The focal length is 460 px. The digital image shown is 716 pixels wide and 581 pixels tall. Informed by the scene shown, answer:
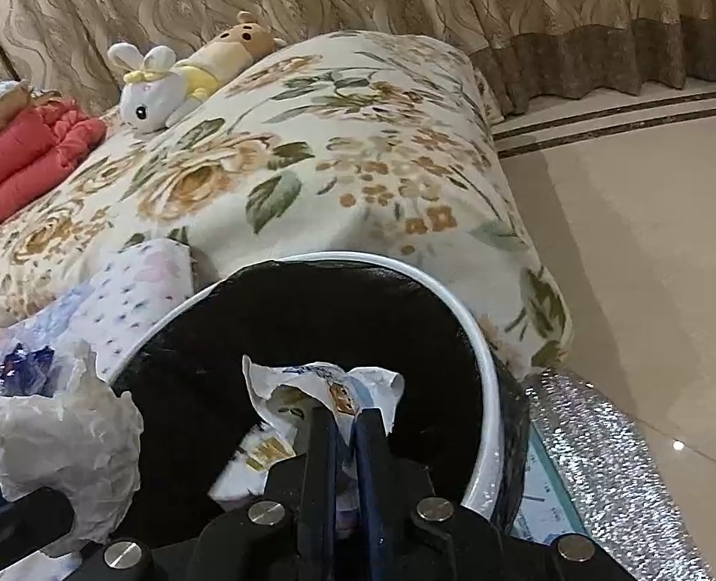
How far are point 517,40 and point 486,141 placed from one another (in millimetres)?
951

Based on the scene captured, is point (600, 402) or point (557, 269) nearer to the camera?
point (600, 402)

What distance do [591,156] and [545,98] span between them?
1.461 ft

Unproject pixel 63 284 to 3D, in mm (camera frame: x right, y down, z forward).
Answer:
(-387, -10, 522)

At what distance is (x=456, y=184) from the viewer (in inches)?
16.84

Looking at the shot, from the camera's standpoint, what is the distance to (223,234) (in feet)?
1.442

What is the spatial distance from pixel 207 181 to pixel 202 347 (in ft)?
0.868

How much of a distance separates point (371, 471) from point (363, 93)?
0.558 metres

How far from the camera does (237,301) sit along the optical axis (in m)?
0.253

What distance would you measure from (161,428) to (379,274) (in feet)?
0.486

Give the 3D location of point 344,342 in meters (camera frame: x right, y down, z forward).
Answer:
(-0.007, 0.028, 0.247)

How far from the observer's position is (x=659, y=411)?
22.68 inches

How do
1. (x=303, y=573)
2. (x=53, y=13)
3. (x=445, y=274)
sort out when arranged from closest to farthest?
(x=303, y=573), (x=445, y=274), (x=53, y=13)

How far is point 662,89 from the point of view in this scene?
4.102 feet

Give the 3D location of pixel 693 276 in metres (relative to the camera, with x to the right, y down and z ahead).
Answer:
(0.650, -0.031, 0.725)

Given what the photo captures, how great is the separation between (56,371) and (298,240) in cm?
24.7

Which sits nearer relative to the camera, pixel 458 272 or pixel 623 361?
pixel 458 272

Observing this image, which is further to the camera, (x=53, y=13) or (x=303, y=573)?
(x=53, y=13)

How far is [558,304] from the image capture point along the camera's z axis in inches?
17.23

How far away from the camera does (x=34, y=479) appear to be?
4.46 inches

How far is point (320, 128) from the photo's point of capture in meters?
0.463

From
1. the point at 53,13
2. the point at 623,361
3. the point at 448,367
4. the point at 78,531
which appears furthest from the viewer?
the point at 53,13

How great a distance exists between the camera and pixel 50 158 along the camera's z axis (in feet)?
2.673
